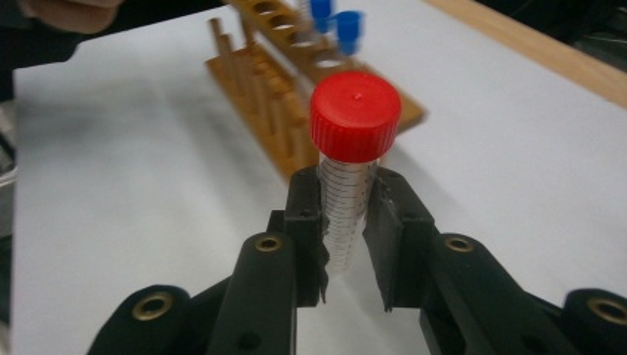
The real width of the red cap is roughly 18 millimeters.
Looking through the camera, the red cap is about 68 millimeters away.
